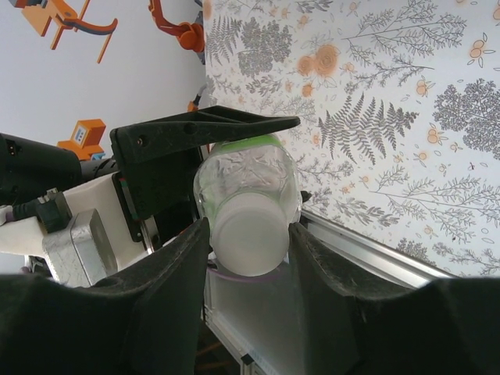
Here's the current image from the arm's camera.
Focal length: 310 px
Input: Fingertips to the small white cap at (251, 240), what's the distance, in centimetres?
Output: 2.1
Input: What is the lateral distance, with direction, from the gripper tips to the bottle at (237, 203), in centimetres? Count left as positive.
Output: +0.4
